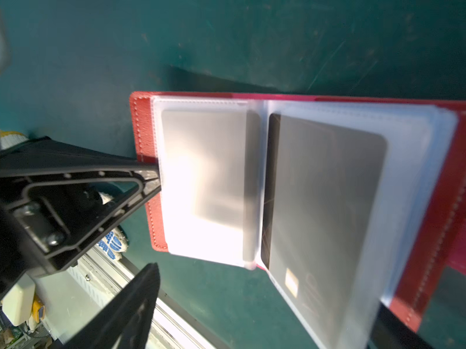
Before grasping the red card holder at (462, 176), does the gripper need to go left? Write 1 for yes and 0 for no.

0

Would the jaws have to travel up or down in the wrist-cam image to be aimed directly at the red card holder at (462, 176)? Reply in plain English.

As shown by the wrist cam, the gripper reaches the red card holder at (462, 176) in aim by moving up.

Estimate the distance from the camera to the red card holder at (462, 176). Reply in plain English.

The red card holder at (462, 176) is at a depth of 6.7 cm.

